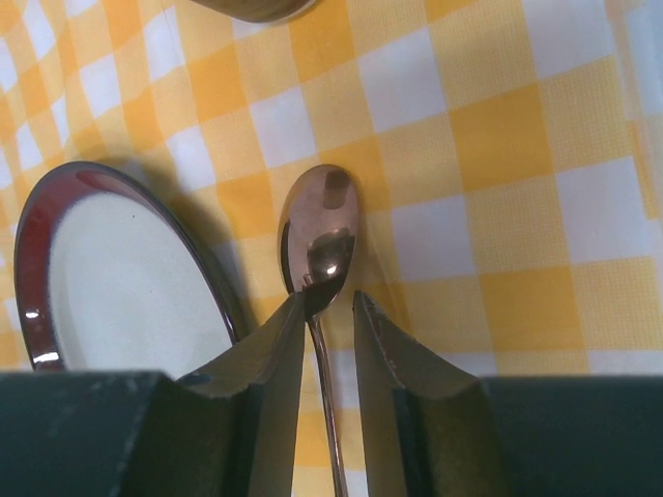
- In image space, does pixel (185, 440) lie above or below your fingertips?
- Below.
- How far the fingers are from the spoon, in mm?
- 28mm.
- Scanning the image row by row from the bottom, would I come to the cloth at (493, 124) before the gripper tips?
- No.
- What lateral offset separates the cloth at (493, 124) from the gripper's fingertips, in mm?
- Right by 48mm.
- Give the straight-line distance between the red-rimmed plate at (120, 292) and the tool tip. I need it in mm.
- 136mm.
